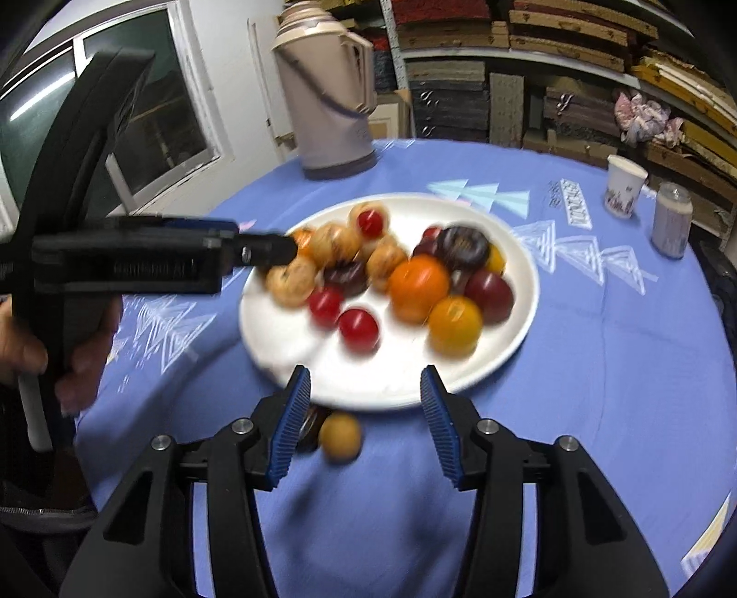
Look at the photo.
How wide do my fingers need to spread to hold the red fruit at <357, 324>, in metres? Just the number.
0.027
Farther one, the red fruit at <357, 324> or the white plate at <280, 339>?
white plate
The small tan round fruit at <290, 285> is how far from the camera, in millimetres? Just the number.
239
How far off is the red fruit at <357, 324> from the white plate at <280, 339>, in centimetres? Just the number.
7.5
